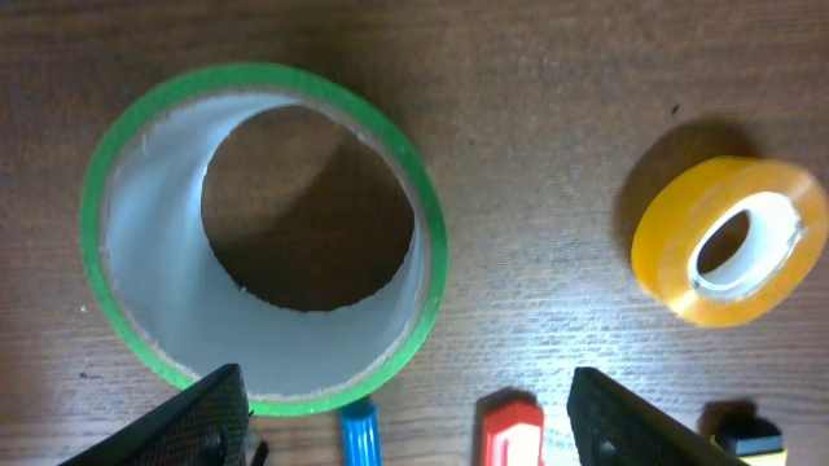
Relative to the gripper's current aim, how far over and up or down is the smaller amber tape roll at 732,185?
right by 10.2 centimeters, then up by 3.0 centimeters
Relative to the gripper's current aim, how far over and up or down is the green tape roll at 165,293?
left by 6.9 centimeters, then up by 0.6 centimeters
how far ahead of the gripper tips is the smaller amber tape roll at 732,185 along its axis
5.5 centimeters
Tool tip moves 5 centimeters along its heading. Still short of the green tape roll at 165,293 afterwards? Yes or no?
no
